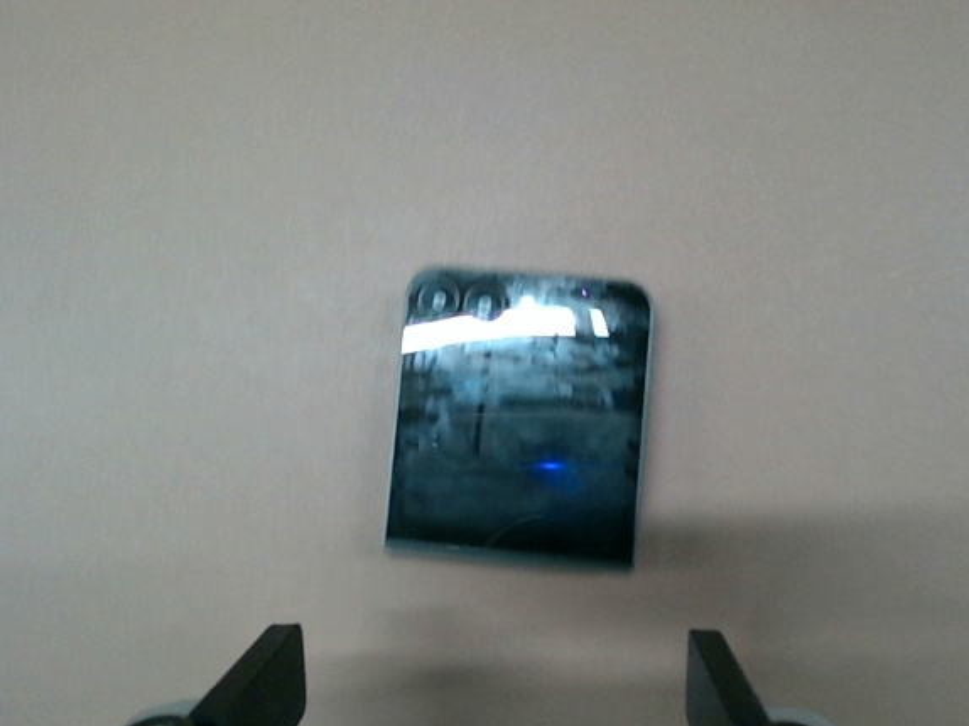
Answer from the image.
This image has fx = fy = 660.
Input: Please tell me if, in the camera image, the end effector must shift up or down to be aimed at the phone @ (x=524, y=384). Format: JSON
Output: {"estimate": "up"}
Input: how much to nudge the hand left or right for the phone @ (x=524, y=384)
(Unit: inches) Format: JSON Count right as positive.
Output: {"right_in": 0.2}
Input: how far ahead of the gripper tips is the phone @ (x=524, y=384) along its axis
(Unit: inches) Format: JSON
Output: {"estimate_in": 1.5}
